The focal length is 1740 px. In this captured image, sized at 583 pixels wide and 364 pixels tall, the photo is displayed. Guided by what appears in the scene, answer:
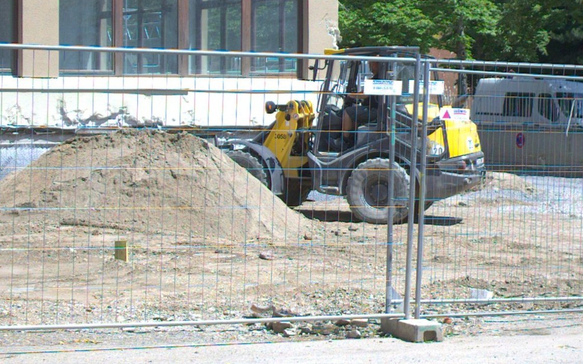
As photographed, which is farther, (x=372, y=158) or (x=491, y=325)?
(x=372, y=158)

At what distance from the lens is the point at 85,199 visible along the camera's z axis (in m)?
21.9

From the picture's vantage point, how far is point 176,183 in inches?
864

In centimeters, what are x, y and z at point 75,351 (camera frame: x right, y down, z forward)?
(-144, 112, 1164)

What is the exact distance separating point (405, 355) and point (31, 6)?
20.8 m

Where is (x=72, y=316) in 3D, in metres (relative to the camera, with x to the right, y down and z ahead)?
(-1.66, 1.02, 13.31)

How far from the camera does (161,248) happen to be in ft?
62.2

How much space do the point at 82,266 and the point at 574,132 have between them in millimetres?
26822

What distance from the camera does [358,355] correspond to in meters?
11.8

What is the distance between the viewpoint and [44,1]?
1231 inches

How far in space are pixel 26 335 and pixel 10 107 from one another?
1973 centimetres

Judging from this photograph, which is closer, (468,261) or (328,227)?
(468,261)

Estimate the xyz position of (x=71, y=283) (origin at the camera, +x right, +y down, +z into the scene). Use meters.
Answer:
(-2.01, 0.92, 16.01)

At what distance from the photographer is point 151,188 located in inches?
863

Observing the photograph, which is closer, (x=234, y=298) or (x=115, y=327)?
(x=115, y=327)

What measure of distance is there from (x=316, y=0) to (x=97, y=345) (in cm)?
2275

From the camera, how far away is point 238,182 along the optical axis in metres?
22.1

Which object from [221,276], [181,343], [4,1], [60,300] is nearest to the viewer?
[181,343]

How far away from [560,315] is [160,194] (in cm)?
894

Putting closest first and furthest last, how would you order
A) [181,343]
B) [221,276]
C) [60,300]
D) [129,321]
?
[181,343]
[129,321]
[60,300]
[221,276]

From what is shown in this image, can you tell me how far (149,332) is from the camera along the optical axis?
12.5 meters

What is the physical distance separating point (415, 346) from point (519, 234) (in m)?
11.4

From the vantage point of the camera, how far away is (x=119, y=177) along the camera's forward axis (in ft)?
72.5
